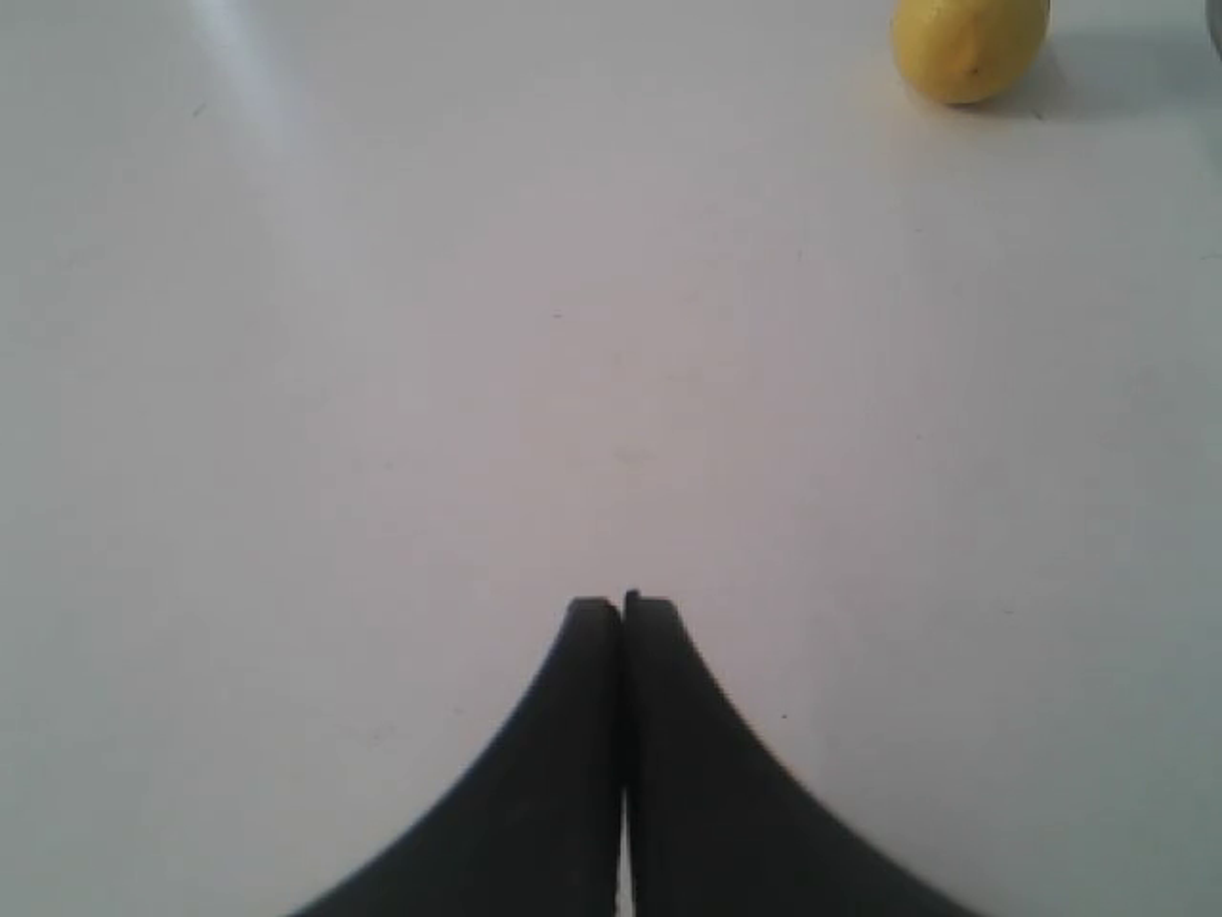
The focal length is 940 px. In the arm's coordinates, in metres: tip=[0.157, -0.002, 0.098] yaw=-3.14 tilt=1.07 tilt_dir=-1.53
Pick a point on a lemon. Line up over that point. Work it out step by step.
Lemon: pixel (972, 42)
Going straight down, the gripper lands at: (648, 890)
Offset right in the image ≈ 0.123 m
Offset up in the image ≈ 0.269 m
Image right, in the arm's axes = (cos(yaw), sin(yaw)) = (cos(-3.14), sin(-3.14)) = (-1.000, -0.002)
Image up, in the arm's axes = (-sin(yaw), cos(yaw)) = (0.002, -1.000)
Move = offset right × image right + offset up × image up = 0.123 × (-1.000, -0.002) + 0.269 × (0.002, -1.000) = (-0.122, -0.269) m
Goal = tip + move = (0.157, -0.002) + (-0.122, -0.269) = (0.035, -0.271) m
Length of the move = √((-0.122)² + (-0.269)²) = 0.295 m
Lined up to begin with (within 0.02 m)? 0.295 ≥ 0.02, so no
